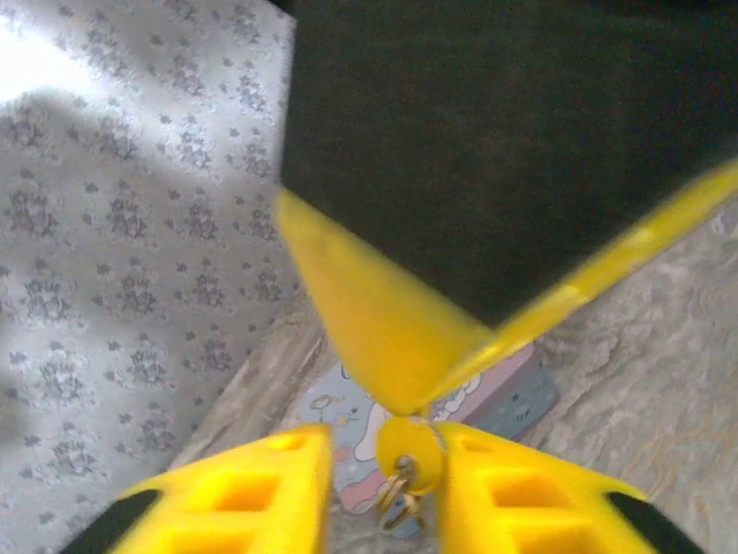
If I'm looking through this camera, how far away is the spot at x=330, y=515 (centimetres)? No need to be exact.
Maybe 39 cm.
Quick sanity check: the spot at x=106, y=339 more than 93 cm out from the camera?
no
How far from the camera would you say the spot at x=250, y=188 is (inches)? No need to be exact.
The camera is 24 in from the spot at x=250, y=188.
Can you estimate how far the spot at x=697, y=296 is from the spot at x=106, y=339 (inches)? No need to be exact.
Best guess: 23 in.
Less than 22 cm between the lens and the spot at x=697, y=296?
no
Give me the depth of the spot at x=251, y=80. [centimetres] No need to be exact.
I'd say 60 cm.
